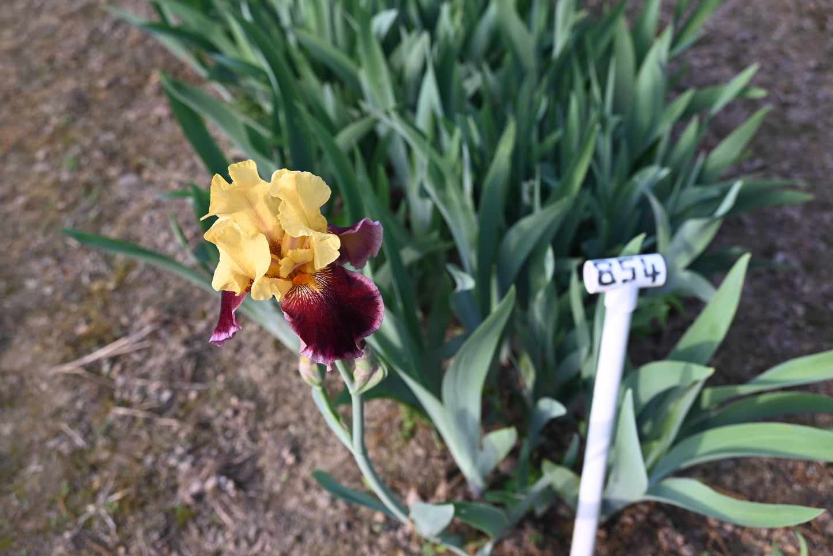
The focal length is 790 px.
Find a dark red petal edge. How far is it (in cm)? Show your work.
Location: (333, 314)
Edges: (298, 337), (374, 284)
Apparent size = sqrt((374 - 298)**2 + (337 - 284)**2) = 93 px
True size ~ 6.0 cm
Distance = focal length * true size / apparent size = 790 * 6.0 / 93 = 51.0 cm
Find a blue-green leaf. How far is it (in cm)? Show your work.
Location: (728, 505)
Edges: (648, 490), (820, 514)
Apparent size = sqrt((820 - 648)**2 + (514 - 490)**2) = 174 px
True size ~ 15.8 cm
Distance = focal length * true size / apparent size = 790 * 15.8 / 174 = 71.7 cm
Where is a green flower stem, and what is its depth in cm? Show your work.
Location: (362, 451)
Edges: (336, 361), (404, 522)
Apparent size = sqrt((404 - 336)**2 + (522 - 361)**2) = 175 px
True size ~ 14.9 cm
Distance = focal length * true size / apparent size = 790 * 14.9 / 175 = 67.3 cm
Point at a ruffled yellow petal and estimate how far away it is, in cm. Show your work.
Location: (247, 201)
Edges: (218, 174), (282, 238)
Apparent size = sqrt((282 - 218)**2 + (238 - 174)**2) = 91 px
True size ~ 5.7 cm
Distance = focal length * true size / apparent size = 790 * 5.7 / 91 = 49.5 cm
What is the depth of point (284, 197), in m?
0.496
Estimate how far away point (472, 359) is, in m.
0.747
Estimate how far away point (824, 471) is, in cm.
93.0
